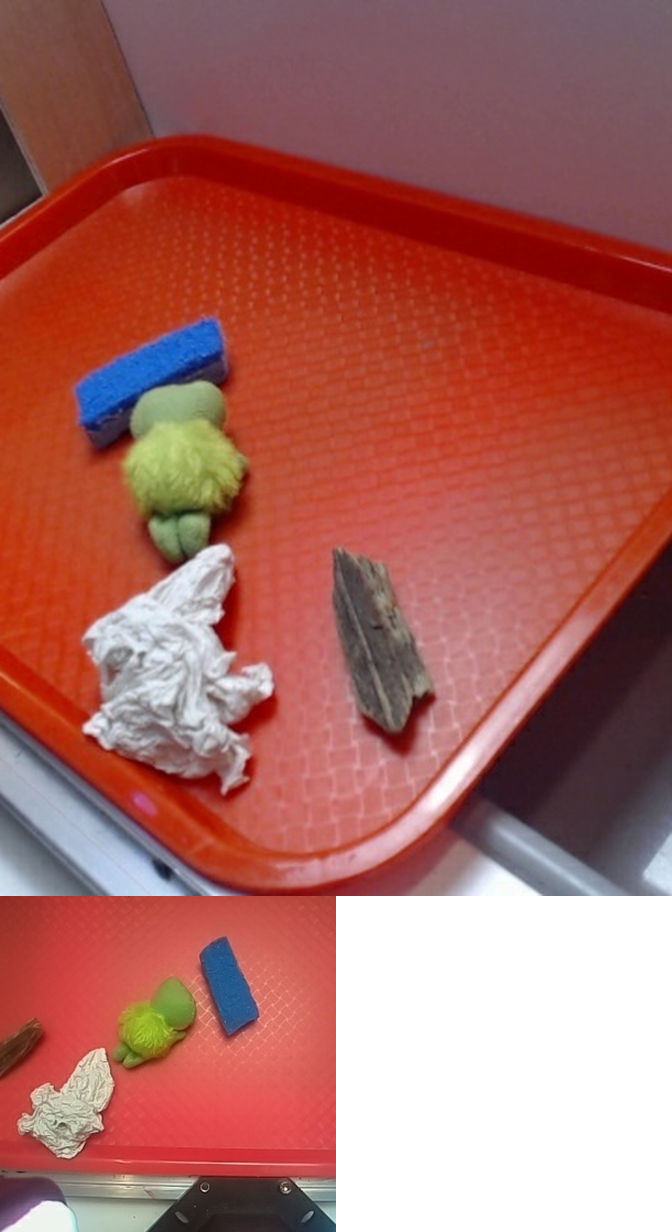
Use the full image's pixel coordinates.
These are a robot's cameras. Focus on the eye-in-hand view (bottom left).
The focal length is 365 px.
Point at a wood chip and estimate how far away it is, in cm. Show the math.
Pixel: (12, 1048)
Edges: (2, 1041), (20, 1062)
Apparent size = √((20 − 2)² + (1062 − 1041)²) = 28 px
Real size ≈ 2.3 cm
Distance from the camera = focal length × real size / apparent size = 365 × 2.3 / 28 = 30.0 cm
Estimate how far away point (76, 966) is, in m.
0.331
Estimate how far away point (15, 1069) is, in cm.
32.2
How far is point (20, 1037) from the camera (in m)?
0.312
